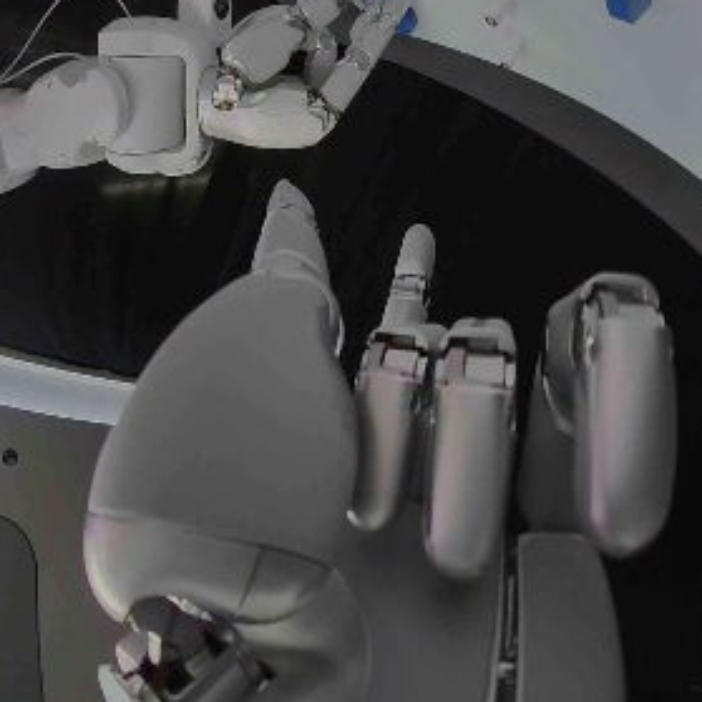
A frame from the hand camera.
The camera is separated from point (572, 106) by 20.6 cm.
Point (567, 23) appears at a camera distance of 12.4 cm.
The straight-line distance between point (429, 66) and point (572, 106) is 20.7 cm.
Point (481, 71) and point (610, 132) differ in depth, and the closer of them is point (610, 132).
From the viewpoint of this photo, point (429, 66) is 35.0 cm away.
